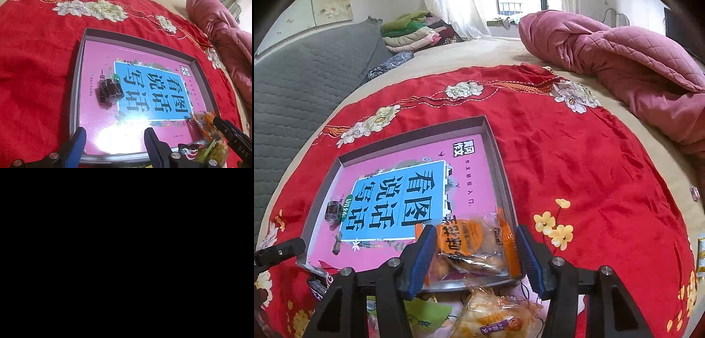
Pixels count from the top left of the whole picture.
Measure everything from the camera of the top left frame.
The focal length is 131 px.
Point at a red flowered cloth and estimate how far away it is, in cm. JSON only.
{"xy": [13, 78], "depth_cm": 15.3}
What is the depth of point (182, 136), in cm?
20.4
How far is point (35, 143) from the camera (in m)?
0.129
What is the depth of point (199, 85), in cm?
29.0
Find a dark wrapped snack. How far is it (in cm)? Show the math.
Pixel: (111, 90)
Opposite edges: (106, 79), (117, 101)
Apparent size = √((117 - 106)² + (101 - 79)²) = 25 px
Real size ≈ 3.5 cm
Distance = focal length · real size / apparent size = 131 · 3.5 / 25 = 18.3 cm
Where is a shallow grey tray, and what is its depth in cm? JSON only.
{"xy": [76, 78], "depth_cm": 16.5}
